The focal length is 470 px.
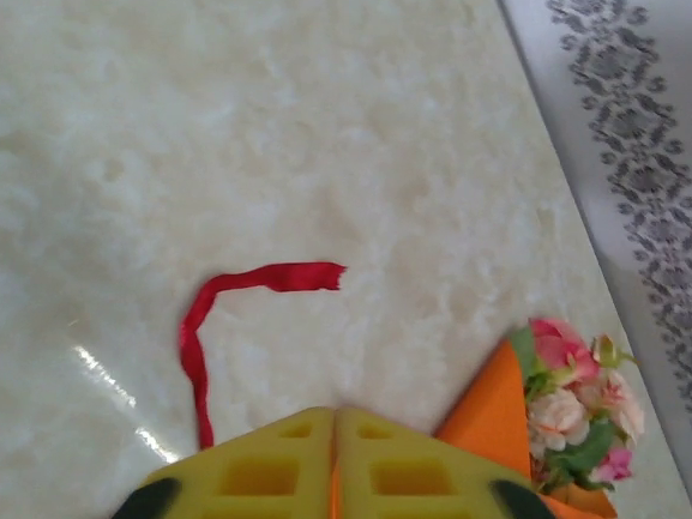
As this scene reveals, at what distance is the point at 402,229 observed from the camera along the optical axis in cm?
37.4

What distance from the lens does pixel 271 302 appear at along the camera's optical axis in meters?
0.311

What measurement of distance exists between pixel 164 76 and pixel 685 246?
0.497 m

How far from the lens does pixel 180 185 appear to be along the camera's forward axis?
0.906ft

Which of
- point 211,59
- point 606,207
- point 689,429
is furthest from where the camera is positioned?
point 689,429

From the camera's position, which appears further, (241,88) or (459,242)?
(459,242)

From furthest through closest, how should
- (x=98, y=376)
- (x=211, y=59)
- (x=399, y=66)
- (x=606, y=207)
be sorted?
1. (x=606, y=207)
2. (x=399, y=66)
3. (x=211, y=59)
4. (x=98, y=376)

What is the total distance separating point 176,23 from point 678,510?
0.857 metres

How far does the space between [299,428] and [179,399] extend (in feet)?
0.728

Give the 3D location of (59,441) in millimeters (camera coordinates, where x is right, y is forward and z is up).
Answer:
(-151, 242, -96)

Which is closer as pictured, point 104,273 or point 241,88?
point 104,273

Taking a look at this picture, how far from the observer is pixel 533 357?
0.447m

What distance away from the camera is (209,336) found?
0.942 feet

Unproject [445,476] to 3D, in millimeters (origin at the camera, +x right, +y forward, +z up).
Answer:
(14, 69, -31)

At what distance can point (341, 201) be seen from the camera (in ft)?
1.121

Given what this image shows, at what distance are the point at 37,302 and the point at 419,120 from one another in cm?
29.5

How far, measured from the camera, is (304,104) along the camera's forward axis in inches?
12.72

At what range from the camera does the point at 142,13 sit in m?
0.262

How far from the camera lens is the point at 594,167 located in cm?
48.6

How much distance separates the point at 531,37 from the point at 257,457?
0.483m

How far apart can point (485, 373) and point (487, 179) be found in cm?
17.4

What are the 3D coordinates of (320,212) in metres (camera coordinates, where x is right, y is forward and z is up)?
(-0.018, 0.332, 0.033)

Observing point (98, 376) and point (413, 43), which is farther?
point (413, 43)
